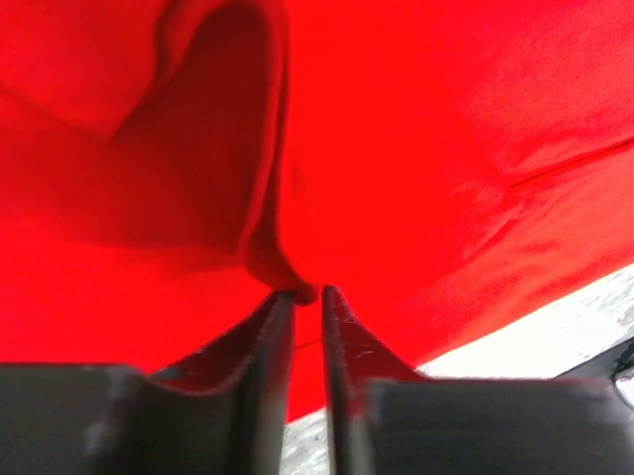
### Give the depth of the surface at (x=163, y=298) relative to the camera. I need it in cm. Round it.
15 cm

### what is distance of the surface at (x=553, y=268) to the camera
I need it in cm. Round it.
25 cm

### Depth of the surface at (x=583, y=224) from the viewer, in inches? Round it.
10 in

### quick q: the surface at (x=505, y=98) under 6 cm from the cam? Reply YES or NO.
NO

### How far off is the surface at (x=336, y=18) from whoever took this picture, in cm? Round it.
11 cm

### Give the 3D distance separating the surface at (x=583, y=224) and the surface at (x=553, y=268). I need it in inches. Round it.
1 in

